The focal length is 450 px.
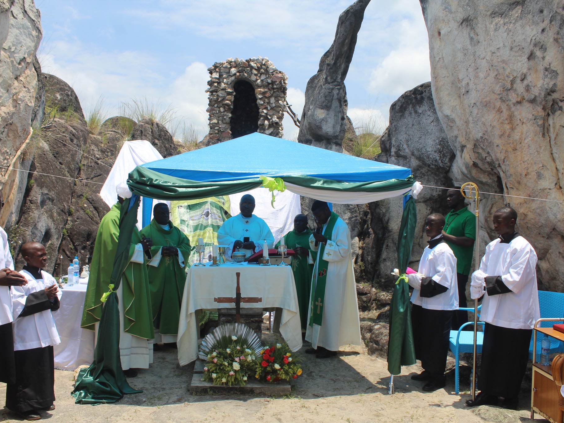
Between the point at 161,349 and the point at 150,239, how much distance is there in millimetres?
1635

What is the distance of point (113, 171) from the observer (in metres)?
7.53

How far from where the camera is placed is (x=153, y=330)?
505 centimetres

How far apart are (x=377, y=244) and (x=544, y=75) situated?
5.31 m

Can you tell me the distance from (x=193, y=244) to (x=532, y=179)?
5428 mm

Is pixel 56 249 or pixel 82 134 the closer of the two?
pixel 56 249

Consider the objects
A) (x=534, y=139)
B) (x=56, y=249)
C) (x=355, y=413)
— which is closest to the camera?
(x=355, y=413)

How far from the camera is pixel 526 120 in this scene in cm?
547

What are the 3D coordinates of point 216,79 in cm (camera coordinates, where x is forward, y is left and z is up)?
(1517, 220, 445)

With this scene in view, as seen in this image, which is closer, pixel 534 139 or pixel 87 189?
pixel 534 139

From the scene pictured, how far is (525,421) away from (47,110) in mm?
10029

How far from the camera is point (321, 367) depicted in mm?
5413

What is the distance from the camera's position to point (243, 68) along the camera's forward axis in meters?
15.3

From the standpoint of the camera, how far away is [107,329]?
176 inches

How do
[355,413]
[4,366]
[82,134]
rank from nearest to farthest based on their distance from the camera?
[4,366]
[355,413]
[82,134]

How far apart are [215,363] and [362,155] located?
28.7 feet

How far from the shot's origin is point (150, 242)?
530cm

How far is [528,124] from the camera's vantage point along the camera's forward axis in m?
5.46

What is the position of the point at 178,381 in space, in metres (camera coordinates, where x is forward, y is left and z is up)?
(4.87, 1.12, -1.84)

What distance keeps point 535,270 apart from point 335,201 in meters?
2.03

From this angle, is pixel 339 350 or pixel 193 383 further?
pixel 339 350

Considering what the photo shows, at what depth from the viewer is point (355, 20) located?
11.6m

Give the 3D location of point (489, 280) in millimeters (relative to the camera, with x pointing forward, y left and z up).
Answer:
(4113, -1859, -621)
